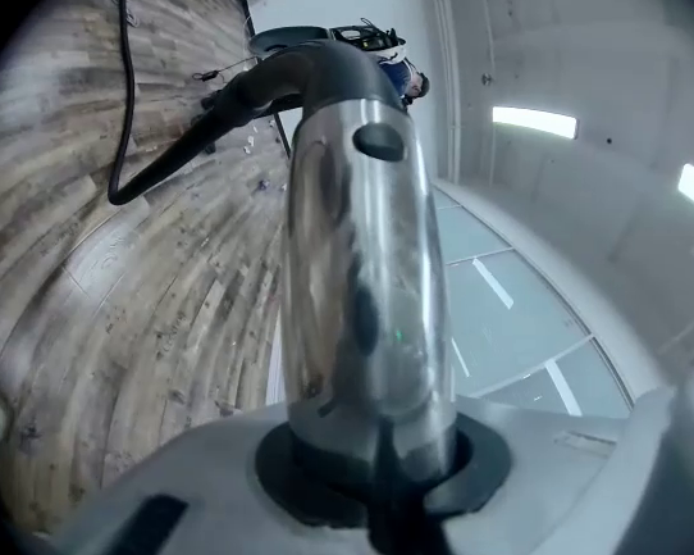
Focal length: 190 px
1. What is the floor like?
Wood-look planks
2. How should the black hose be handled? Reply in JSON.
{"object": "black hose", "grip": "hold gently around its thickness", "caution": "avoid kinking it or pulling hard where it joins the metal cylinder"}
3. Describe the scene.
A shiny metal cylinder with a black hose curving from its end dominates a wide, distorted view of a room. The room has a plank floor, pale walls, large glass panes and bright ceiling lights. A person in dark blue and some dark equipment are visible in the background.
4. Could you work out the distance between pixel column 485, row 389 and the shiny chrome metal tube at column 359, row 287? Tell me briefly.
approx 1.322 m
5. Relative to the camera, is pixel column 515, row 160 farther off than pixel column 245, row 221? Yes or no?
yes
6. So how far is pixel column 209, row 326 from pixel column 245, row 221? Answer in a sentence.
My estimate is 0.944 m.
